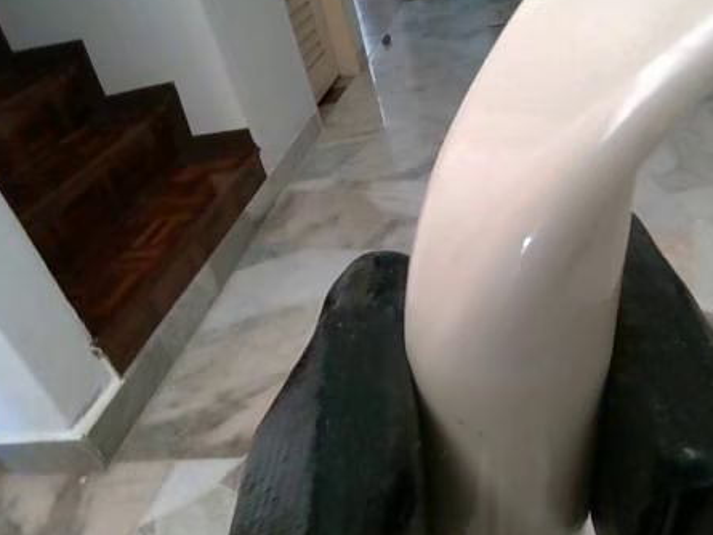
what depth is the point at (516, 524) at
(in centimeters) 6.7 cm
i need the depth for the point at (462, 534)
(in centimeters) 6.9 cm
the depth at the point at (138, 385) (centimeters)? 130.3 cm
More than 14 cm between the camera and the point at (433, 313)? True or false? false
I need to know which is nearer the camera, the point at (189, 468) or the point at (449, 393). the point at (449, 393)
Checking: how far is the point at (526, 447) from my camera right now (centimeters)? 6.0 cm
